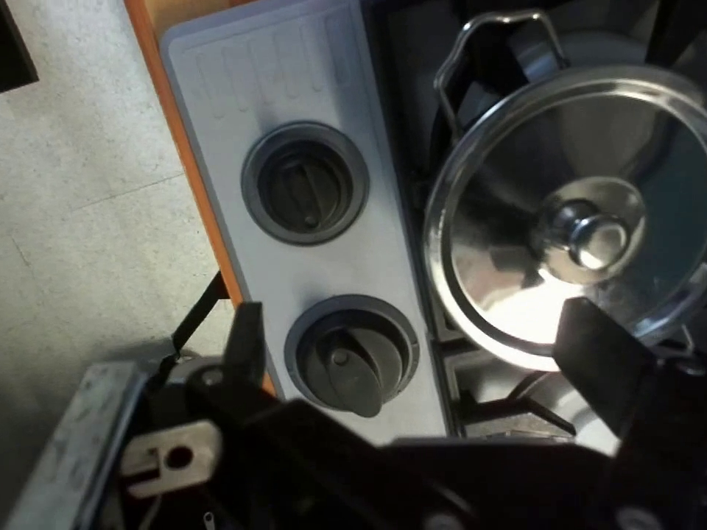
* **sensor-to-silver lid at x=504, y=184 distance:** 16.8 cm.
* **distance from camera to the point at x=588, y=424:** 25.6 cm.
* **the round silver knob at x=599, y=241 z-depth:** 16.1 cm.
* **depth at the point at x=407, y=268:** 22.8 cm.
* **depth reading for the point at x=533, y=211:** 17.2 cm.
